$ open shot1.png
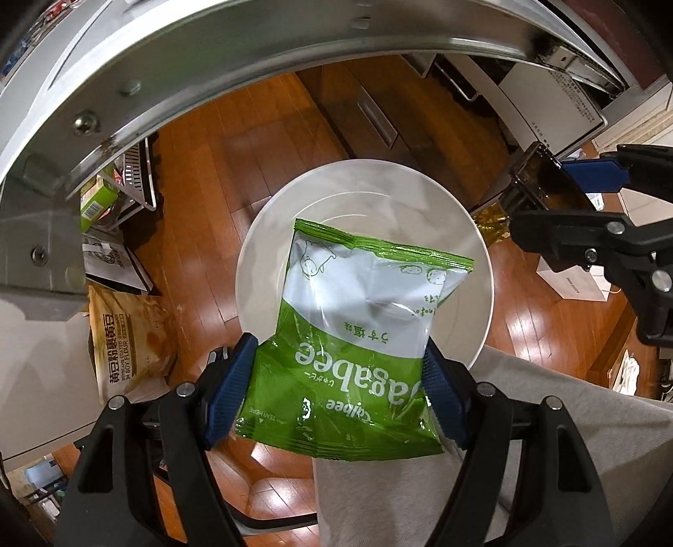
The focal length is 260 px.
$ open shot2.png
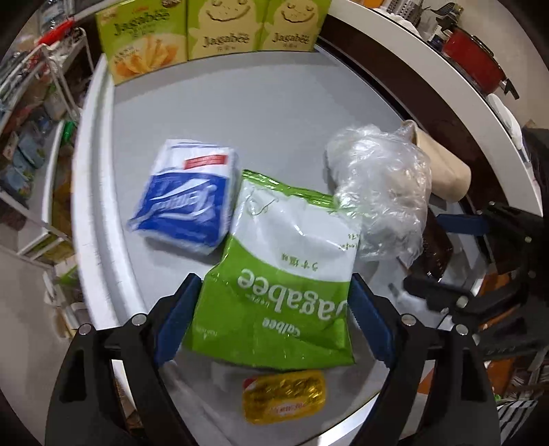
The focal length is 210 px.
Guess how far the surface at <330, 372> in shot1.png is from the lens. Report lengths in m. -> 0.112 m
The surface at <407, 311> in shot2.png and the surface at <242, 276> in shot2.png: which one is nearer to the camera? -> The surface at <242, 276> in shot2.png
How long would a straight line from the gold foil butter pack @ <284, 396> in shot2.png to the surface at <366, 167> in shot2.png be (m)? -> 0.144 m
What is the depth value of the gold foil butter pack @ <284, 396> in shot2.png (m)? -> 0.088 m
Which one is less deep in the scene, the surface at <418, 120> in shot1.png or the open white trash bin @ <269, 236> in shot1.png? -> The open white trash bin @ <269, 236> in shot1.png
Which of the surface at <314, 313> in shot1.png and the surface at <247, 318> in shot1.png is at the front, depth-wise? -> The surface at <314, 313> in shot1.png
